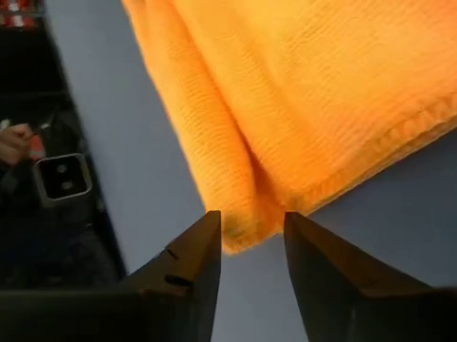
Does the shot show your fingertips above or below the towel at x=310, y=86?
below

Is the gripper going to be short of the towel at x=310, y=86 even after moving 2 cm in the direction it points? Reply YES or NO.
NO

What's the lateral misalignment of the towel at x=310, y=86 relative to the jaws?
19 mm right

